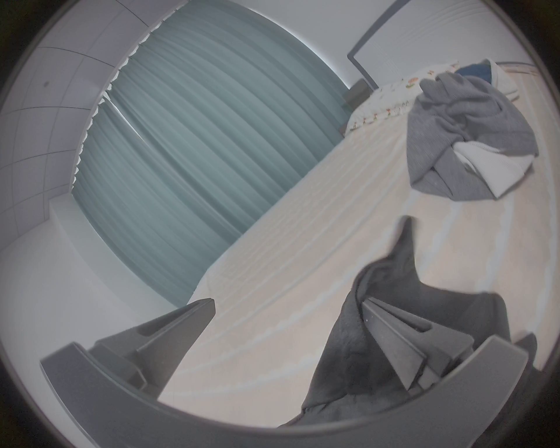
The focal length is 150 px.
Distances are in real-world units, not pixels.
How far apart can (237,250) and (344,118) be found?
143.8 centimetres

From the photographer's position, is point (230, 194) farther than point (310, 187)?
Yes

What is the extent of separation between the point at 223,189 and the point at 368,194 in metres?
1.22

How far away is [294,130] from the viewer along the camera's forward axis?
113.0 cm

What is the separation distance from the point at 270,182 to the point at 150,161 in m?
1.21

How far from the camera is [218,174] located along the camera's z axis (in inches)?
48.26

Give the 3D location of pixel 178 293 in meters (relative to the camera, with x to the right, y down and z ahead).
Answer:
(-1.344, 0.930, 1.678)

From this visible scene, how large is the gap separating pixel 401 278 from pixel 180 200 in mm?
1610

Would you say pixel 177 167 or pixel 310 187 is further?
pixel 177 167

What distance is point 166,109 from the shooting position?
0.96 meters

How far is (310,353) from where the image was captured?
6.02 inches

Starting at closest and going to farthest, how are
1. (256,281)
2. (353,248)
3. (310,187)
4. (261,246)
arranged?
(353,248)
(256,281)
(261,246)
(310,187)

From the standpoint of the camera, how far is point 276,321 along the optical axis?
237 millimetres

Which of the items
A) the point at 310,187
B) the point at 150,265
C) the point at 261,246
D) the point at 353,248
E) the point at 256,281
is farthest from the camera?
the point at 150,265

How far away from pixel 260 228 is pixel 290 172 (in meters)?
0.66

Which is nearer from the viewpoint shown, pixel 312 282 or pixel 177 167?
pixel 312 282

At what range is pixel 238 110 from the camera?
104.3cm

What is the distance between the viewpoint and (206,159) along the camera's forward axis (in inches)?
46.13

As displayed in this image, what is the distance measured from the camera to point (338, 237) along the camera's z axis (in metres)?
0.29

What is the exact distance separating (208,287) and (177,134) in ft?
4.28

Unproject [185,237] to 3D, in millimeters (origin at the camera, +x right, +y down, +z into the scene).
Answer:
(-980, 142, 1420)

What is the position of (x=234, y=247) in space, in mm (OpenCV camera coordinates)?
(-314, 160, 1021)

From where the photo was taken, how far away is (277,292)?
0.987 feet
